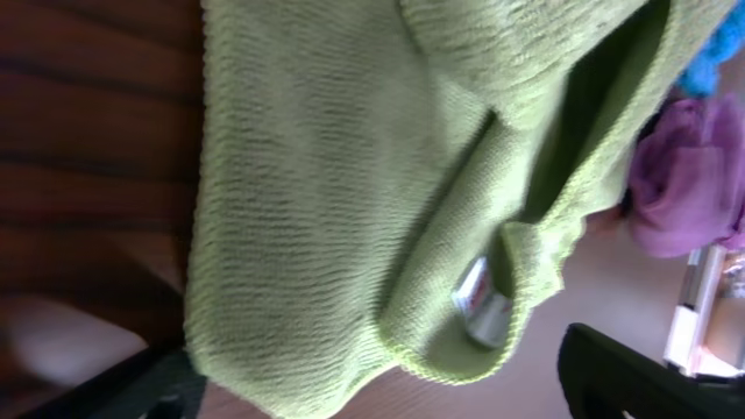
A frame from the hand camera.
lateral correction for the small white tag located at (484, 306) ... Right
gripper advance to level with the small white tag located at (484, 306) ... 4.6 cm
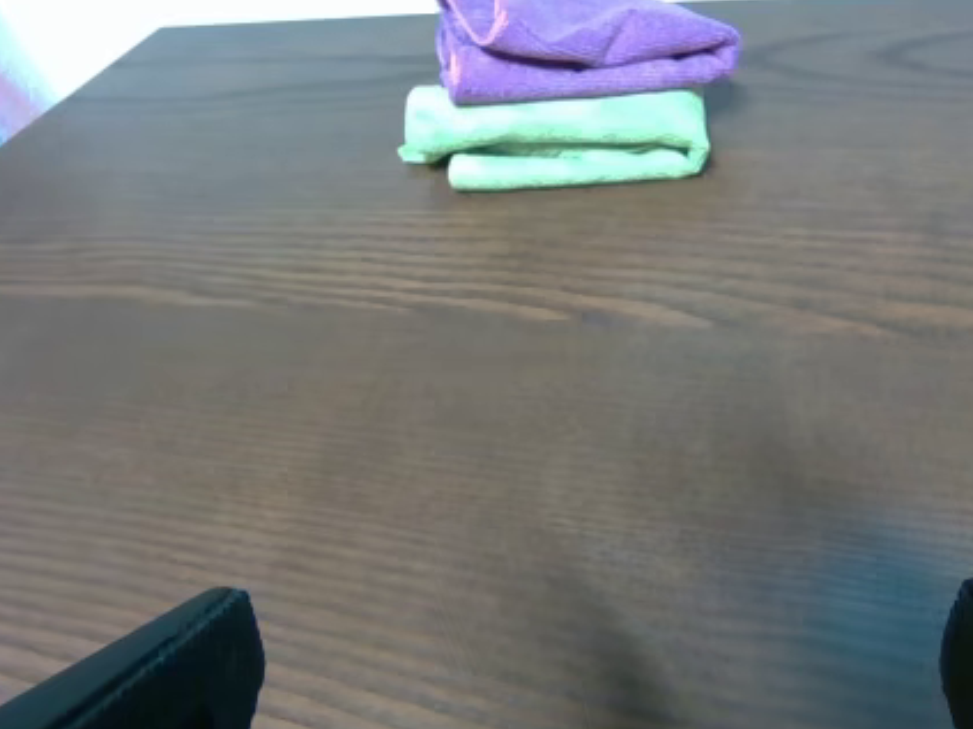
lateral correction for the purple cloth located at (539, 40) ... Left
gripper advance to level with the purple cloth located at (539, 40) ... 32.6 cm
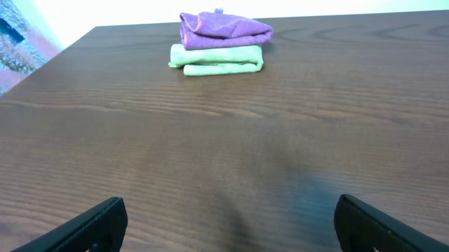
lateral correction for the purple cloth located at (211, 30) ... Left
gripper advance to level with the purple cloth located at (211, 30) ... 32.6 cm
